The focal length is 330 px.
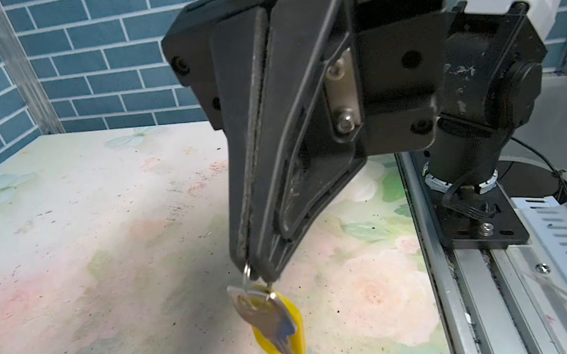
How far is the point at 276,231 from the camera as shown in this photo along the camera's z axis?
0.08 m

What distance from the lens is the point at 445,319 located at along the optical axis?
0.859 feet

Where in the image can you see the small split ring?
[245, 275]

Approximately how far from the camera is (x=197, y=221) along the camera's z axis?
0.39 metres

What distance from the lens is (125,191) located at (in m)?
0.46

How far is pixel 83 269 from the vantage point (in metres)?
0.33

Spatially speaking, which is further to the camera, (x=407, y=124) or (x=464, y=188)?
(x=464, y=188)

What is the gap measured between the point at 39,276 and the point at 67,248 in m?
0.04

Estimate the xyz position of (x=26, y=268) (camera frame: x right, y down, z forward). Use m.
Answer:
(-0.300, 0.097, 0.345)

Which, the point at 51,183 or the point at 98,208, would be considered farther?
the point at 51,183

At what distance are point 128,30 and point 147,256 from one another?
483mm

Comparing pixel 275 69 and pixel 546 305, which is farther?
pixel 546 305

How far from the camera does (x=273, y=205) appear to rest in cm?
8.1

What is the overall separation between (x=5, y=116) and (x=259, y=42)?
805 millimetres

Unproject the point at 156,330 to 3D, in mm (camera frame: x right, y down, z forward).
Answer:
(-111, 124, 259)

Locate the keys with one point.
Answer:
(278,325)

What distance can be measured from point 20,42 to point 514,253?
2.937 ft

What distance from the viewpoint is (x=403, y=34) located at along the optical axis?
0.383 ft

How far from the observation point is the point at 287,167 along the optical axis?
88 mm
